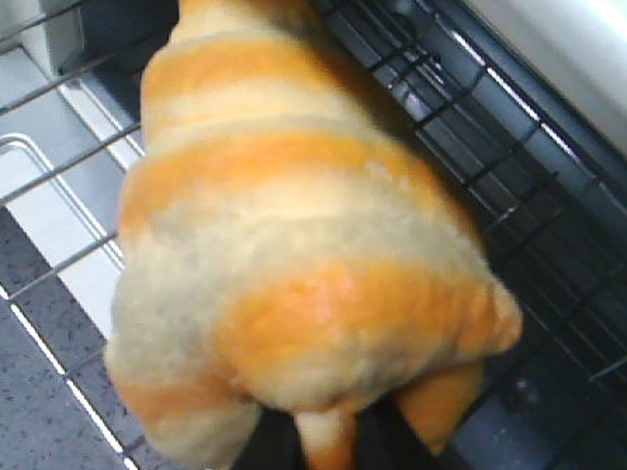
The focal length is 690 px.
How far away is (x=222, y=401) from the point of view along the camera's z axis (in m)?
0.114

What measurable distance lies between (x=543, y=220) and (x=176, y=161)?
7.04 inches

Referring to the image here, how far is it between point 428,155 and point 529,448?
0.458 feet

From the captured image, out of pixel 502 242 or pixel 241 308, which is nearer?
pixel 241 308

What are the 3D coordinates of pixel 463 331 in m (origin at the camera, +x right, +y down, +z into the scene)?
(0.025, 0.016, 0.112)

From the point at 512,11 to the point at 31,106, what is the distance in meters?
0.194

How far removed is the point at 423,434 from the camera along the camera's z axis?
0.123 m

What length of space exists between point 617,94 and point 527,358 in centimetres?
15.4

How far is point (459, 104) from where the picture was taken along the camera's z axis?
0.264 metres

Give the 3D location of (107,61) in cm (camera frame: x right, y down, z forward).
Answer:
(-6.8, -5.8, 23.4)

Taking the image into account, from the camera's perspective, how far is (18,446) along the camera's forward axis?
0.224 metres

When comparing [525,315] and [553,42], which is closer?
[553,42]

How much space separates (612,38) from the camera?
0.073 metres

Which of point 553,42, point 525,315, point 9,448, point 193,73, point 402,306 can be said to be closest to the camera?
point 553,42

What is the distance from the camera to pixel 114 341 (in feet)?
0.395

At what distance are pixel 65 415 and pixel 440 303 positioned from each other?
168 mm

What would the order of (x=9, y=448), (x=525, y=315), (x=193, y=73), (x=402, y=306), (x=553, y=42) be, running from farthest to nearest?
(x=525, y=315), (x=9, y=448), (x=193, y=73), (x=402, y=306), (x=553, y=42)

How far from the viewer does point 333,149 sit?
0.113 meters

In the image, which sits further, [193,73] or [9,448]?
[9,448]

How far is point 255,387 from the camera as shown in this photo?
10.0 cm

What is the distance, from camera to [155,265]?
0.376 ft

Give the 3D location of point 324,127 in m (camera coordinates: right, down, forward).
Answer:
(0.002, -0.018, 0.115)

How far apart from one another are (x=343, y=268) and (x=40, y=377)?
0.171 metres
